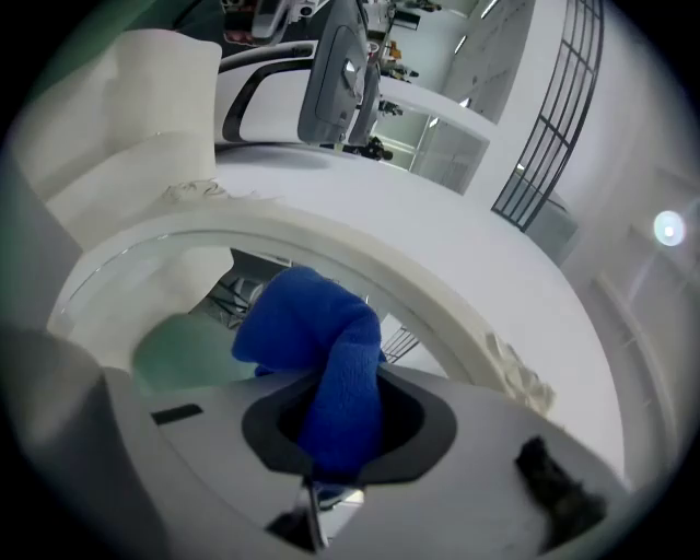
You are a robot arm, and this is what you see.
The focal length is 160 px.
(1) Which is further into the scene, the blue cloth seen at 323,351 or the spot at pixel 237,288?
Solution: spot at pixel 237,288
(2) How far do you reckon the spot at pixel 218,220 is from the blue cloth seen at 323,351 in m? Round it. Just the number.
Solution: 0.25
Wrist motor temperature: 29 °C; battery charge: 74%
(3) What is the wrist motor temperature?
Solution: 29 °C
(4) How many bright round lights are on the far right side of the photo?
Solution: Just one.
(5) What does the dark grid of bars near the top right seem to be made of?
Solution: It seems to be made of metal.
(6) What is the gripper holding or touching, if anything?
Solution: It seems to be holding a blue cloth.
